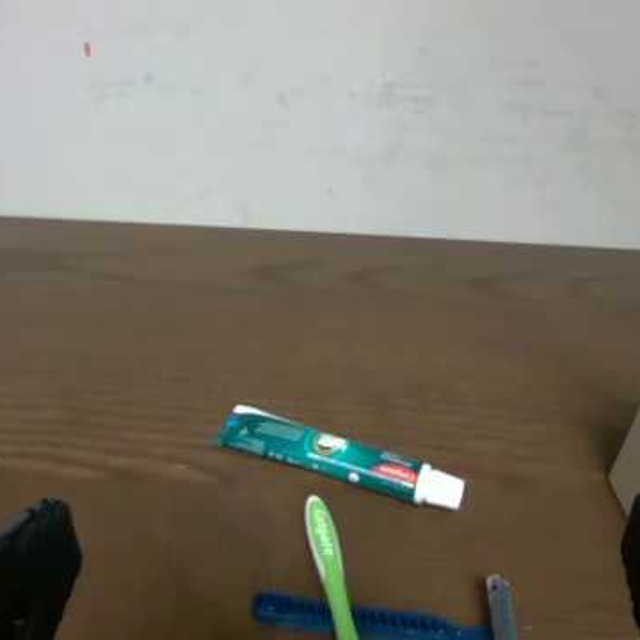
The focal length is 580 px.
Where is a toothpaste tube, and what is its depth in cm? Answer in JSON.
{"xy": [258, 434], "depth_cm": 33.4}
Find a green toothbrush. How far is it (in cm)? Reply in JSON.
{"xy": [319, 521], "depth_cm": 27.8}
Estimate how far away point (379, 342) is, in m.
0.447
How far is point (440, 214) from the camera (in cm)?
61.1
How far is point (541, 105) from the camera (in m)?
0.555
